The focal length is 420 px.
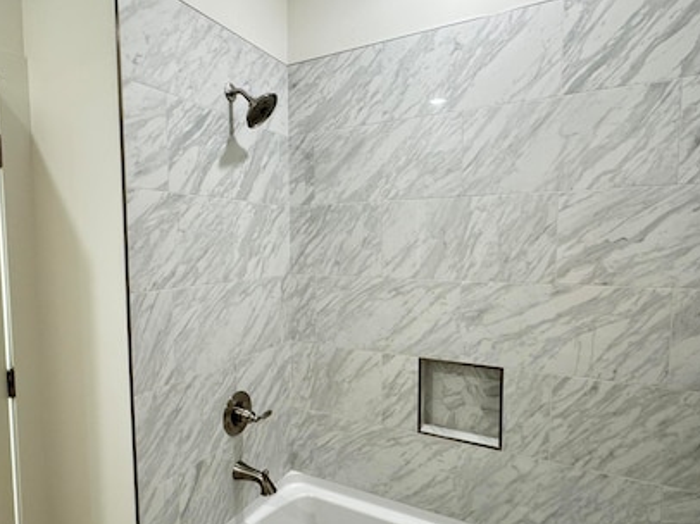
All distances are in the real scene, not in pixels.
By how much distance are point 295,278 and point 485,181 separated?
845mm

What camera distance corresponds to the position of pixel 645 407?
4.43 ft

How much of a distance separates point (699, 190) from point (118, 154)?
1.62m

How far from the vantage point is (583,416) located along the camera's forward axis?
1.41 m

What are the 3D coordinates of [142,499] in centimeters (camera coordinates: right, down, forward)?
(-61, 69, 115)

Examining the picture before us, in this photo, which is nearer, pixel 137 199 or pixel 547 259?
pixel 137 199

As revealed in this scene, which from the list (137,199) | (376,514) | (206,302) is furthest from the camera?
(376,514)

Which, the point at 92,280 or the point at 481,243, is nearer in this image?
the point at 92,280

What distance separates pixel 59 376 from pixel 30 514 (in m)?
0.46

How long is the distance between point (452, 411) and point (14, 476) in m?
1.49

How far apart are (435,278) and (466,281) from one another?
0.36 ft

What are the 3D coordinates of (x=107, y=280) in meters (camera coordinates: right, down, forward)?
(-0.70, 0.05, 1.13)

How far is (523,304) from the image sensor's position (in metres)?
1.47

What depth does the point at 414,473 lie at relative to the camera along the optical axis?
1656mm

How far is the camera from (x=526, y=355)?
4.83ft

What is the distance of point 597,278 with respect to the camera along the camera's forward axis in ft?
4.55

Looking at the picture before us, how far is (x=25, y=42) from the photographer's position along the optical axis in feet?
4.10

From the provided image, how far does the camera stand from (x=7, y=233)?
1.18 meters

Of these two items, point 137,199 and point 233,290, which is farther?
point 233,290

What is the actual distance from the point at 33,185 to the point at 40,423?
0.78 metres

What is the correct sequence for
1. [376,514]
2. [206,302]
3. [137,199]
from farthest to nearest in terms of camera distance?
1. [376,514]
2. [206,302]
3. [137,199]

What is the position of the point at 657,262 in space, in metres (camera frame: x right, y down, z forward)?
(0.89, 0.01, 1.33)

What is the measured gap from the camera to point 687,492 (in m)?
1.32
